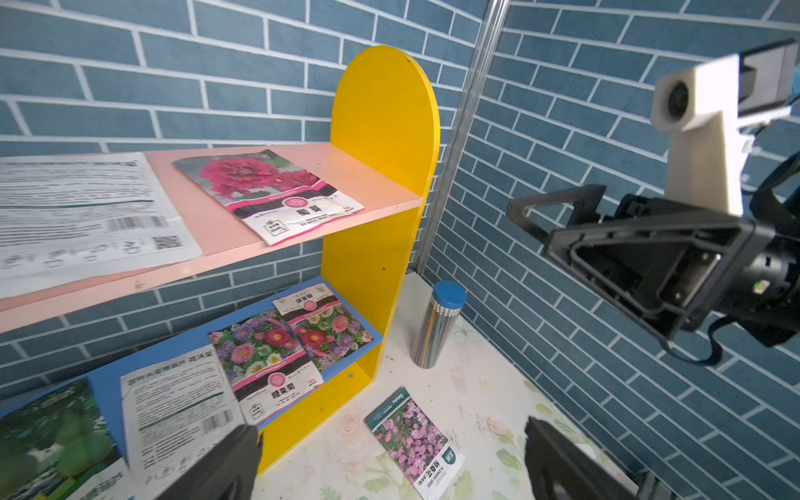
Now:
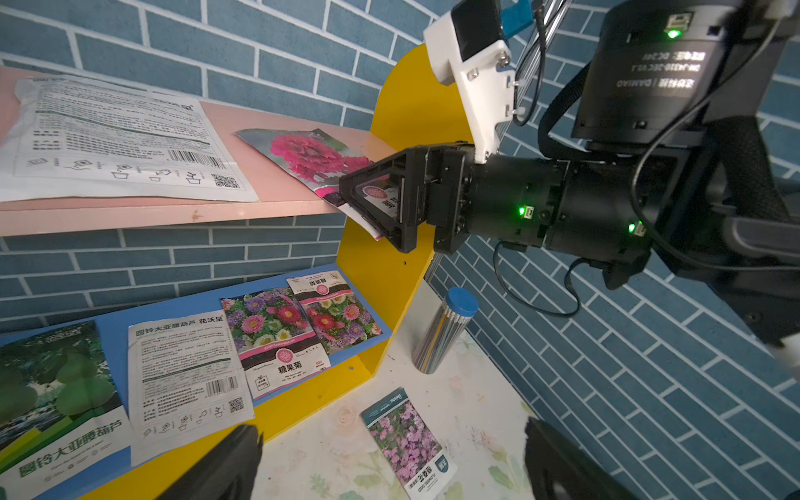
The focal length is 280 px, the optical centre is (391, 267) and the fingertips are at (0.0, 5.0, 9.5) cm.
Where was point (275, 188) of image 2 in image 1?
[222, 235]
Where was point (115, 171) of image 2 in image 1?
[48, 259]
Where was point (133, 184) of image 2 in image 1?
[67, 270]
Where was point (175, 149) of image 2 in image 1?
[114, 217]
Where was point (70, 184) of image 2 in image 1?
[2, 285]
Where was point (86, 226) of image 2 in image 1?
[23, 323]
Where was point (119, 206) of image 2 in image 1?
[53, 296]
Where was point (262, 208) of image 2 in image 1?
[208, 261]
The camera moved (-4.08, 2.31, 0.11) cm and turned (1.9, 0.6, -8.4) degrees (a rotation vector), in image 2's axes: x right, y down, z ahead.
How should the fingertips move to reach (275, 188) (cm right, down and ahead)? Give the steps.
In image 1: (222, 235)
Lens distortion: small
Corrected for the turn = (222, 235) rotated by (-1.9, -0.6, 8.4) degrees = (225, 220)
Disparity in x = 225 - 275 = -50 px
Pixels from centre = 225 - 391 = -166 px
Depth = (focal length · move right - pixels from centre · move ahead) / disparity = (280 · (-4.08) - (-166) · 0.11) / (-50) = (-1142.4 - (-18.26)) / (-50) = -1124.14 / (-50) = 22.5 cm
Right of the camera ≈ -9.3 cm
Down from the camera ≈ -5.9 cm
From the fingertips = (right, down, depth) - fingertips = (-9.3, -5.9, 22.5) - (0.0, 5.0, 9.5) = (-9.3, -10.9, 13.0) cm
Is that point where the fingertips would close? no
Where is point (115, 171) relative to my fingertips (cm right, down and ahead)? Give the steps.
In image 1: (48, 259)
Lens distortion: small
Corrected for the turn = (48, 259) rotated by (-1.9, -0.6, 8.4) degrees = (46, 218)
Disparity in x = 46 - 115 = -69 px
Pixels from centre = 46 - 391 = -345 px
Depth = (focal length · move right - pixels from centre · move ahead) / disparity = (280 · (-4.08) - (-345) · 0.11) / (-69) = (-1142.4 - (-37.95)) / (-69) = -1104.45 / (-69) = 16.0 cm
Right of the camera ≈ -15.7 cm
Down from the camera ≈ -5.2 cm
From the fingertips = (right, down, depth) - fingertips = (-15.7, -5.2, 16.0) - (0.0, 5.0, 9.5) = (-15.7, -10.2, 6.5) cm
Is that point where the fingertips would close? no
